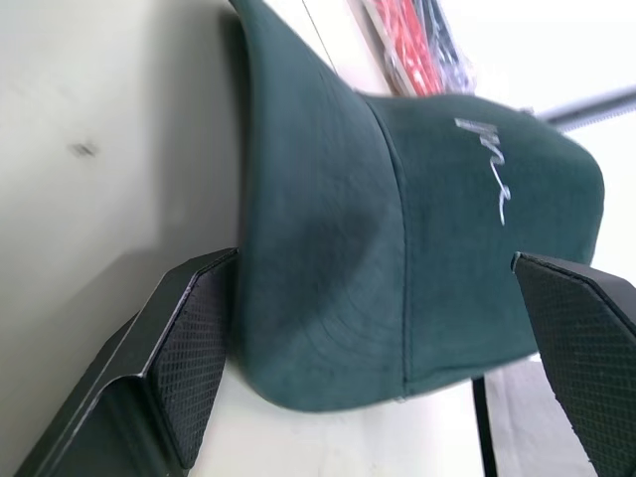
Comparing the cap at 417,228 with pixel 172,242, the object at greater depth is the cap at 417,228.
For pixel 287,321 versus pixel 517,238, closer to the camera is pixel 287,321.
Pixel 365,420 is farther from the camera than pixel 16,163 by 100mm.
The picture puts pixel 350,295 at a depth of 117mm.
Pixel 402,297 sits 142mm from the camera.
